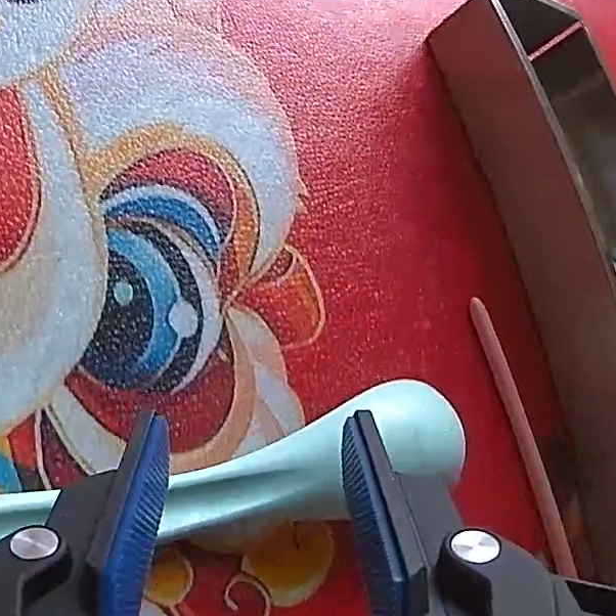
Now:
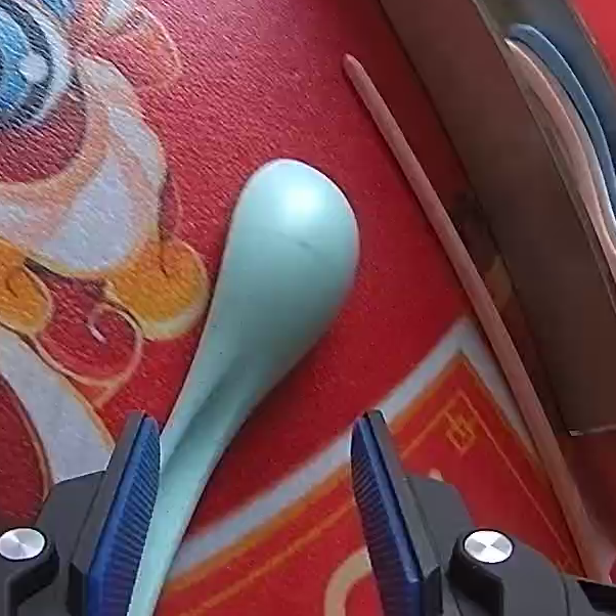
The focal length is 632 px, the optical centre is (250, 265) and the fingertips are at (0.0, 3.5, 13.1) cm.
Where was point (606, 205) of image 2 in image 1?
out of view
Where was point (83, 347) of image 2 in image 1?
[217, 615]
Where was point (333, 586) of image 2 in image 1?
out of view
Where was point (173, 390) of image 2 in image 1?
out of view
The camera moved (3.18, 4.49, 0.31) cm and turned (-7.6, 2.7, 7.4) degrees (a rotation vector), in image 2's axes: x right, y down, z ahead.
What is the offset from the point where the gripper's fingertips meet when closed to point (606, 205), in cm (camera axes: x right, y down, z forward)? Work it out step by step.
Match in image 1: out of view, so can't triangulate
Depth by eye ≈ 22.6 cm
Right of the camera ≈ 14.4 cm
Down from the camera ≈ -2.5 cm
Offset = (right, down, depth) - fingertips = (14.4, -2.5, 22.6) - (0.0, 3.5, 13.1) = (14.4, -6.0, 9.5) cm
Would the fingertips close on that exact spot? no
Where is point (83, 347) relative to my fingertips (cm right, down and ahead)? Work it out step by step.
Match in image 1: (217, 615)
Lens distortion: too large to triangulate
Depth by eye ≈ 13.3 cm
Right of the camera = (x - centre x) × depth / focal length = (83 - 250) × 13.3 / 632 = -3.5 cm
Down from the camera = (y - centre y) × depth / focal length = (347 - 265) × 13.3 / 632 = 1.7 cm
Offset = (right, down, depth) - fingertips = (-3.5, 1.7, 13.3) - (0.0, 3.5, 13.1) = (-3.5, -1.8, 0.2) cm
Would the fingertips close on that exact spot? maybe
